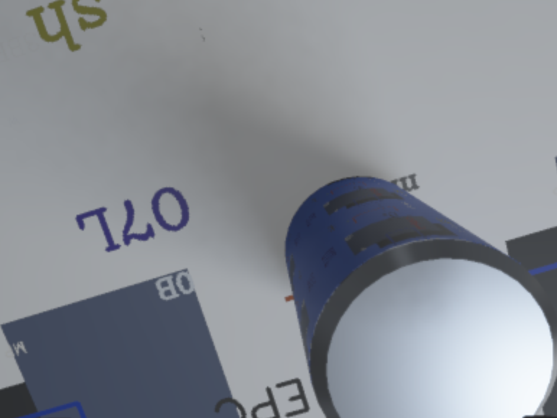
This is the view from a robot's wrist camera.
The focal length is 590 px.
Give me the depth of the can at (416, 326). Answer: 150 millimetres
Give me the depth of the surface at (225, 29). Answer: 251 millimetres
Give me the depth of the surface at (231, 28). Answer: 251 millimetres
Give me the depth of the surface at (185, 241). Answer: 268 millimetres
